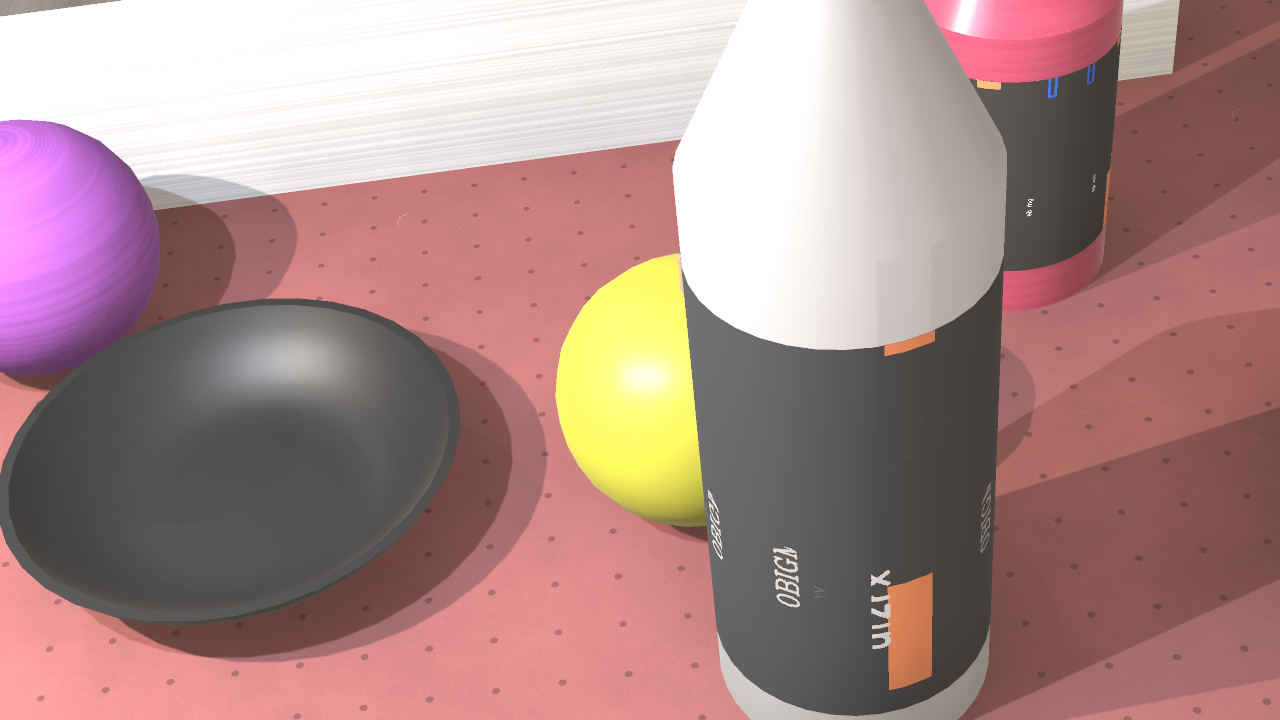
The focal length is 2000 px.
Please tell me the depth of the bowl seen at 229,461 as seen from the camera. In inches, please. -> 21.7 inches
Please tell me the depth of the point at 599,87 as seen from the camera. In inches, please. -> 25.1 inches
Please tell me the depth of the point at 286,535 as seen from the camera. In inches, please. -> 20.8 inches
